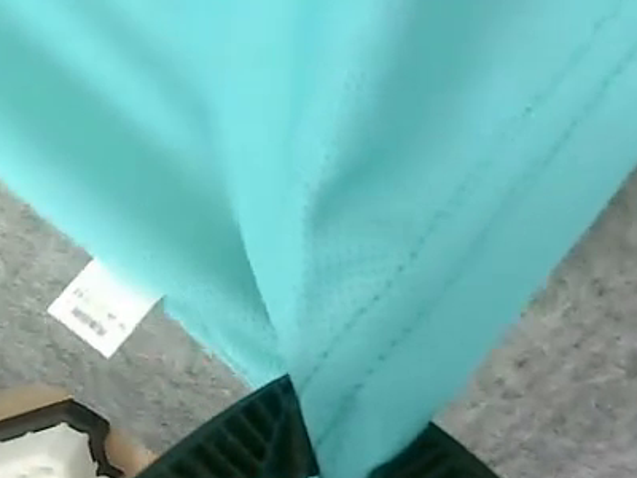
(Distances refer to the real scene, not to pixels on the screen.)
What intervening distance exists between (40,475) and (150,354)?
0.205 ft

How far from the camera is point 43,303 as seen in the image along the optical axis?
222 millimetres

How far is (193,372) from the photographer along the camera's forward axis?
220 mm

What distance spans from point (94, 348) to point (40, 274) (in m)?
0.03

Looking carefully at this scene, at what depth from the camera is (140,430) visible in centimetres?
24.0

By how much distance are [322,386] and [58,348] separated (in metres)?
0.14

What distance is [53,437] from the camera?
0.796 ft

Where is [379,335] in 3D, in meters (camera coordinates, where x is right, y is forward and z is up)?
(0.010, 0.117, -0.016)

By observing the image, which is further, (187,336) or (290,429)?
(187,336)

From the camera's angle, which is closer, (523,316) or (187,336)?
(523,316)

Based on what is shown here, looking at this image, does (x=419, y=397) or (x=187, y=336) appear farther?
(x=187, y=336)

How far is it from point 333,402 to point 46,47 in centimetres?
10.0

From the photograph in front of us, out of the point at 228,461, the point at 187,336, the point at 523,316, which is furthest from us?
the point at 187,336

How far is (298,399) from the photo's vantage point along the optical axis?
0.399 ft

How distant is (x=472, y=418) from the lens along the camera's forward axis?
20.9 centimetres

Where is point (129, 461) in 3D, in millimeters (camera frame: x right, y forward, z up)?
(-65, 251, -77)

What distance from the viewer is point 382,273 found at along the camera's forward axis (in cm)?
11.7

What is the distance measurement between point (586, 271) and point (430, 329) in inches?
2.95

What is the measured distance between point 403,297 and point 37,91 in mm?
97

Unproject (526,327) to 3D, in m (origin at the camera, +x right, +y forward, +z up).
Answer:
(0.055, 0.187, -0.024)

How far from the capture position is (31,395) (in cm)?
24.7

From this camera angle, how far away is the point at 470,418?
0.21m

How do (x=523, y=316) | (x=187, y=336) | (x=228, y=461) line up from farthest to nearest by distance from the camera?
1. (x=187, y=336)
2. (x=523, y=316)
3. (x=228, y=461)
